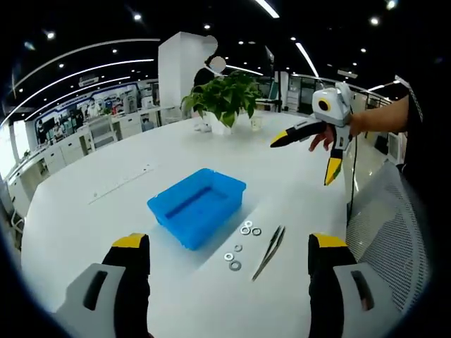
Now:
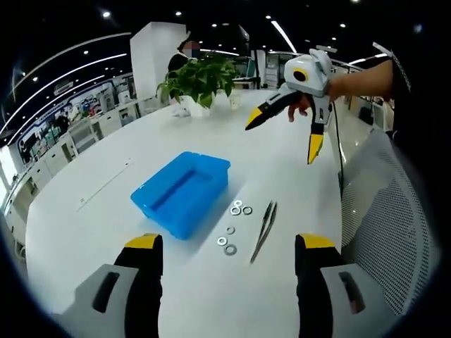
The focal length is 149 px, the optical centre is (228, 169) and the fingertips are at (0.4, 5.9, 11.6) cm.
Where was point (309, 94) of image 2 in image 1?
[332, 124]
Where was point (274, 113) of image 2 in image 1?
[299, 138]
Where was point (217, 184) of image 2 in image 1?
[231, 204]
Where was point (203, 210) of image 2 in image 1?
[215, 226]
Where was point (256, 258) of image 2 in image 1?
[259, 276]
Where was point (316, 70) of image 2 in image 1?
[337, 101]
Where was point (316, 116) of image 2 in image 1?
[336, 143]
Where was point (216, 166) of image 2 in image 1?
[232, 186]
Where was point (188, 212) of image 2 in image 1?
[202, 226]
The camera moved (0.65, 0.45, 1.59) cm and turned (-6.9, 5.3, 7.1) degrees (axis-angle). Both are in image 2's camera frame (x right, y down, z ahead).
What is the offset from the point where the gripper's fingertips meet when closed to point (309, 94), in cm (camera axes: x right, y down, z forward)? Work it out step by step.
Same point in image 1: (332, 124)
Lens distortion: too large to triangulate
Depth by eye: about 21.9 cm
Right of the camera: about 14.9 cm
Down from the camera: about -13.8 cm
Offset = (right, down, depth) - fingertips = (14.9, -13.8, 21.9) - (0.4, 5.9, 11.6) = (14.5, -19.7, 10.3) cm
If I closed now, would that point be between the fingertips? no
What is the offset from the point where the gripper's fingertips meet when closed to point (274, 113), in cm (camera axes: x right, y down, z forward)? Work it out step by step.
Same point in image 1: (299, 138)
Lens distortion: small
Without the rotation = (299, 138) rotated by (6.9, -5.3, -7.1) degrees = (280, 112)
Disparity in x = 280 - 274 = 6 px, too small to triangulate
Depth by eye: about 25.7 cm
Right of the camera: about 8.6 cm
Down from the camera: about -10.7 cm
Offset = (right, down, depth) - fingertips = (8.6, -10.7, 25.7) - (0.4, 5.9, 11.6) = (8.2, -16.6, 14.1) cm
If I closed now, would that point be between the fingertips? no
